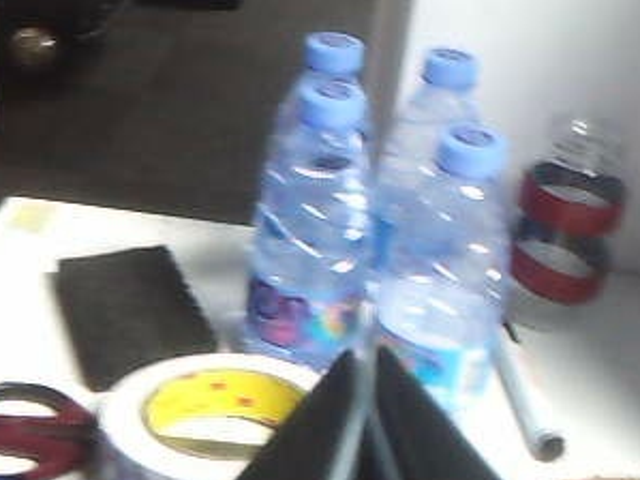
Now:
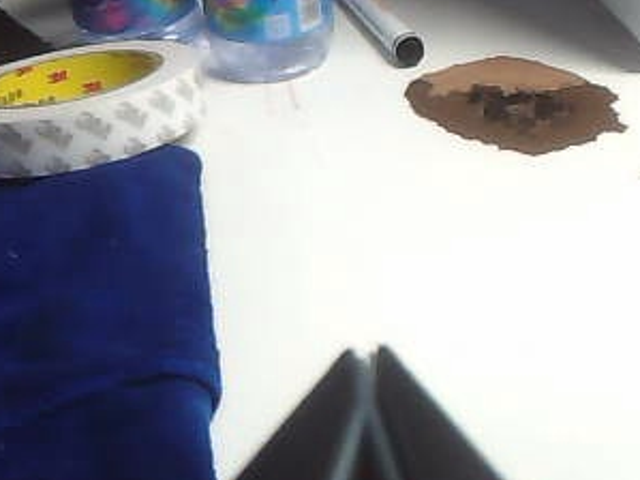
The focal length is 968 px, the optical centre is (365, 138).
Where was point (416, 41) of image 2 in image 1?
[560, 442]
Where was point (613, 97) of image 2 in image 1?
out of view
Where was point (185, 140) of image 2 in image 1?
out of view
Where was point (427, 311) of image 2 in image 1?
out of view
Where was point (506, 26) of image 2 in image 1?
out of view
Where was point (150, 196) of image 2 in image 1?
out of view
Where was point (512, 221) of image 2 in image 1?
out of view
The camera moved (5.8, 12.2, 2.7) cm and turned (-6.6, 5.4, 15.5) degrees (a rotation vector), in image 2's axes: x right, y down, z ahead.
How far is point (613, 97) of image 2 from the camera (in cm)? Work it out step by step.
Match in image 1: out of view, so can't triangulate
Estimated depth: about 45.9 cm
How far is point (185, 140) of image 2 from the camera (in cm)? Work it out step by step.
Match in image 1: out of view, so can't triangulate
Estimated depth: about 46.0 cm
